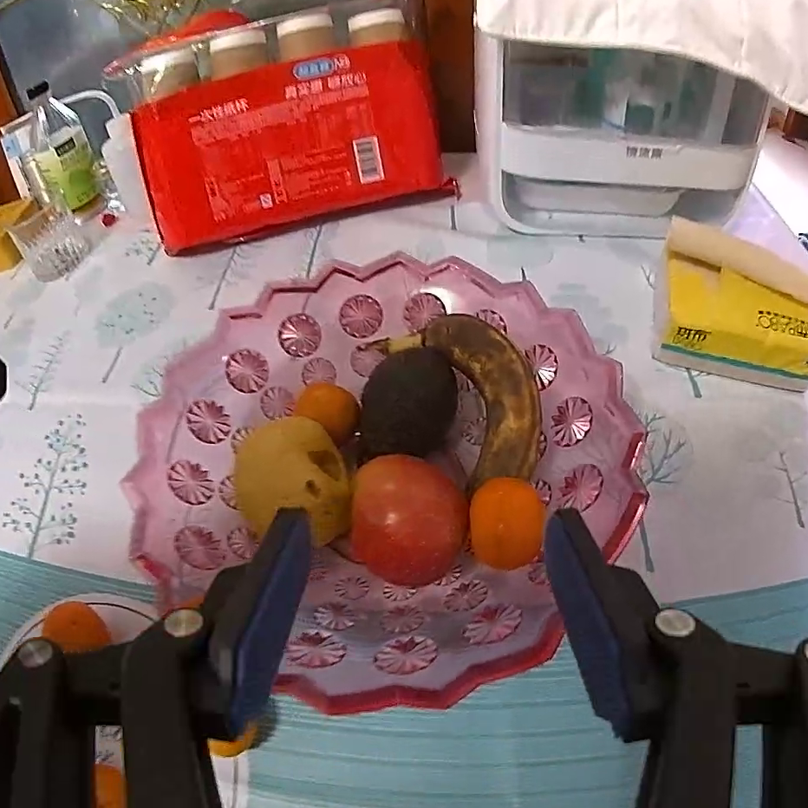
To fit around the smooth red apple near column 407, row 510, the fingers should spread 5.5 cm.
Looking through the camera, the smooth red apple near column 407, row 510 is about 24.2 cm away.
